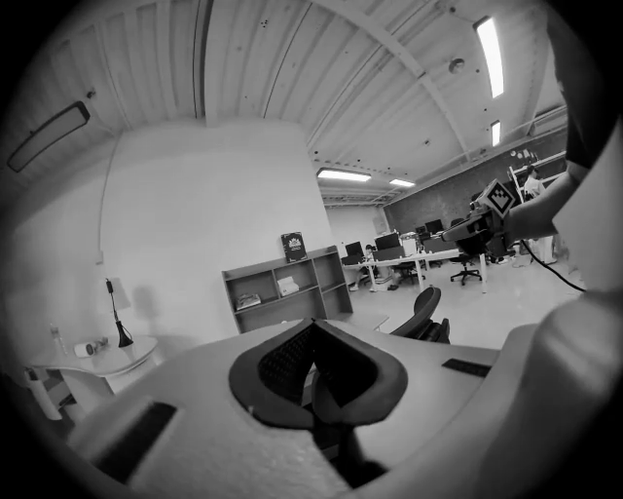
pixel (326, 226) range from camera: 140.3 cm
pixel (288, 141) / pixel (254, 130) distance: 37.8 cm
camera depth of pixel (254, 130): 122.5 cm
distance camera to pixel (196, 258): 87.3 cm
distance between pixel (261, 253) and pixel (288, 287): 32.5 cm
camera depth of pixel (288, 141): 138.6 cm
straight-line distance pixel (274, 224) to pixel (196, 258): 64.0 cm
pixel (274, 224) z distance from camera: 117.4 cm
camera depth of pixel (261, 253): 108.6 cm
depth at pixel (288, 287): 104.3 cm
